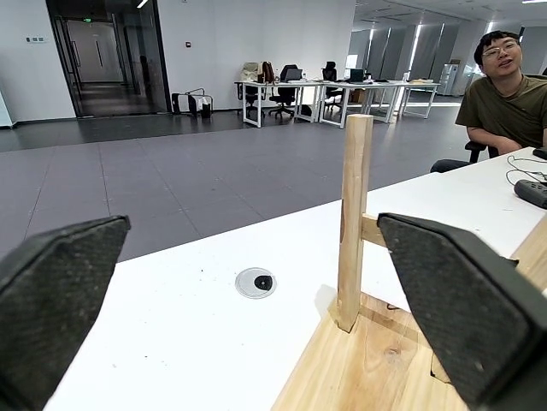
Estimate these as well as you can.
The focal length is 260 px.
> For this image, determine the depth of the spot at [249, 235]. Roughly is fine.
About 483 mm from the camera.
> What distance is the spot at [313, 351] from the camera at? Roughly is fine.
278 mm, roughly.
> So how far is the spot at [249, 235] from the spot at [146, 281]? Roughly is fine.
~186 mm
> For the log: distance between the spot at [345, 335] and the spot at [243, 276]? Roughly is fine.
The distance is about 167 mm.
